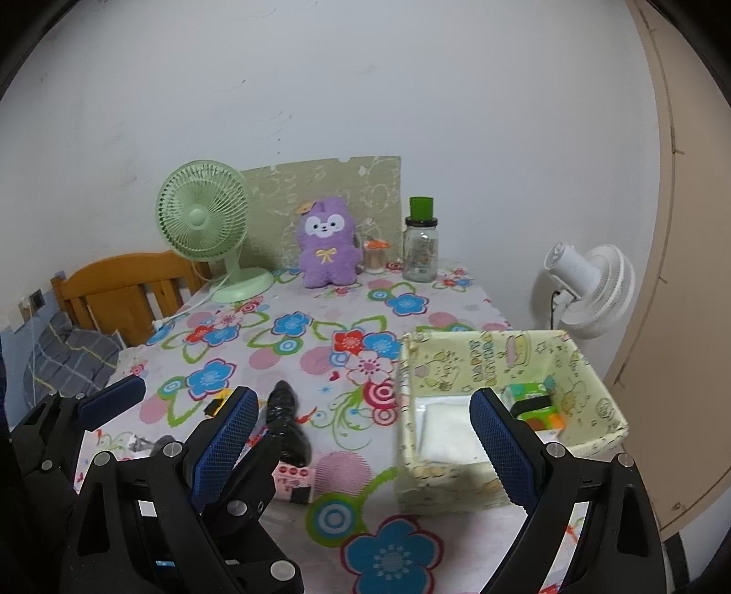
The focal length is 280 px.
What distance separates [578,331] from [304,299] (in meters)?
0.715

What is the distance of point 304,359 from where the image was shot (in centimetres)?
41.2

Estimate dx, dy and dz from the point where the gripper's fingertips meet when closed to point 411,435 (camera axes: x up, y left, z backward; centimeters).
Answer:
(-4.7, -3.2, -4.9)

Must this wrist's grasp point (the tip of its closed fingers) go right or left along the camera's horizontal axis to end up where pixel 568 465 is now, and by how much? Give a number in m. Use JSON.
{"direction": "right", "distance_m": 0.059}

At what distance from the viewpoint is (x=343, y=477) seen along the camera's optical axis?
0.244 metres

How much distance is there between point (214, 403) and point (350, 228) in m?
0.478

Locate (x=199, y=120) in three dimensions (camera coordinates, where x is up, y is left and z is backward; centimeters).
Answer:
(51.9, 44.1, -53.1)

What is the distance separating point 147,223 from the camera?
0.656 meters

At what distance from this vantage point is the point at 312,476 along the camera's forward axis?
24.2cm

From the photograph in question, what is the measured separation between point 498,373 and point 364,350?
0.670 ft

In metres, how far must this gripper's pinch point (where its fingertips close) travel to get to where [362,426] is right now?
0.195

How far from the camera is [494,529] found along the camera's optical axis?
0.175 meters

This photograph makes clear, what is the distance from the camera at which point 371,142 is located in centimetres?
60.0

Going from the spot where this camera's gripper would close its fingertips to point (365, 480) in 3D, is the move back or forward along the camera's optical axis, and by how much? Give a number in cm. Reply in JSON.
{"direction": "forward", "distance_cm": 11.1}

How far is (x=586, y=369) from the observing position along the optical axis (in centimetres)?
21.1

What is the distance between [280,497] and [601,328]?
0.769 m

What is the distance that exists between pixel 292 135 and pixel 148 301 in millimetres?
733

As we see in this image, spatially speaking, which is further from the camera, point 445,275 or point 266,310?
point 445,275

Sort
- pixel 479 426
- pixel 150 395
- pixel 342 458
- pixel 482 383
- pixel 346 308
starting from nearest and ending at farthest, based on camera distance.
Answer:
pixel 479 426
pixel 342 458
pixel 482 383
pixel 150 395
pixel 346 308

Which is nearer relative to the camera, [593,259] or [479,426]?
[479,426]

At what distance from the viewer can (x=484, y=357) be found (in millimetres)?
281

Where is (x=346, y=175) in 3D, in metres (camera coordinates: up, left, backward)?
(0.343, 0.041, -0.642)

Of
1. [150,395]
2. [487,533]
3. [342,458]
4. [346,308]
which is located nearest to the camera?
[487,533]

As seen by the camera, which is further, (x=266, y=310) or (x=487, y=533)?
(x=266, y=310)

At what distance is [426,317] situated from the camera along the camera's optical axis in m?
0.496

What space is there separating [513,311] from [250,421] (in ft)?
2.997

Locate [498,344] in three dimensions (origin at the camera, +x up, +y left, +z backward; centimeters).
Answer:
(-3.3, -14.3, -27.5)
